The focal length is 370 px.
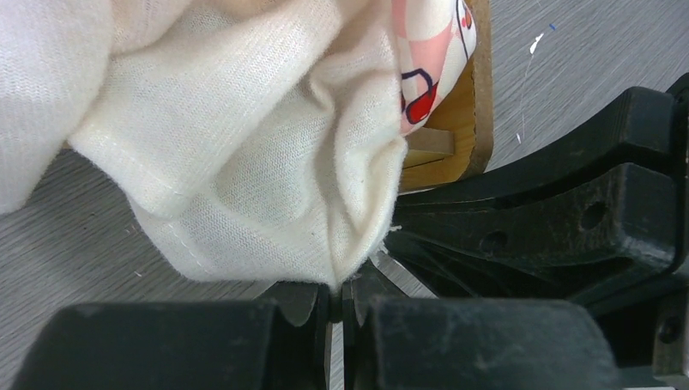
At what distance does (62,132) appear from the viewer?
0.08 meters

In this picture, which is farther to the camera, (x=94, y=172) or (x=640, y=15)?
(x=640, y=15)

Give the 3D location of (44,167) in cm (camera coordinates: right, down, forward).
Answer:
(-7.1, -0.6, 8.6)

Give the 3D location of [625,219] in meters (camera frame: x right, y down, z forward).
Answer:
(0.059, 0.005, 0.077)

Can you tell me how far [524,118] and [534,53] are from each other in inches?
2.40

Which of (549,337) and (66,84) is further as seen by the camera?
(66,84)

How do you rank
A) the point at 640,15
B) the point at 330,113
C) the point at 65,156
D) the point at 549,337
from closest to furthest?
the point at 549,337
the point at 330,113
the point at 65,156
the point at 640,15

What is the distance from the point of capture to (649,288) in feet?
0.26

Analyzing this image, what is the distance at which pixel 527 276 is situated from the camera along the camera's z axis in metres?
0.11

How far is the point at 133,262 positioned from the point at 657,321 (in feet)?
0.66

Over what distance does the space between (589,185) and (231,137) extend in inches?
3.45

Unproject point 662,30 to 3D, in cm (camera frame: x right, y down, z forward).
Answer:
(34.7, -17.9, 40.4)

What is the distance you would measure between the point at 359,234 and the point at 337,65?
4.3 centimetres

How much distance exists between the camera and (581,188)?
94 millimetres

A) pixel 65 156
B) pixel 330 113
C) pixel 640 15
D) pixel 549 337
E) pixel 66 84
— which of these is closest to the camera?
pixel 549 337

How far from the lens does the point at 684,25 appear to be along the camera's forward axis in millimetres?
423

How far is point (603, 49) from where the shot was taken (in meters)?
0.36

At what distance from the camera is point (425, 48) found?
92 millimetres

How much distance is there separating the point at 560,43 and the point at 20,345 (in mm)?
430

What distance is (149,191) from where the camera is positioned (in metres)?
0.08

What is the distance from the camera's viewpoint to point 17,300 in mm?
163

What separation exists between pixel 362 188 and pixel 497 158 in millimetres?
224

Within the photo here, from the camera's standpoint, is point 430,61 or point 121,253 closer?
point 430,61
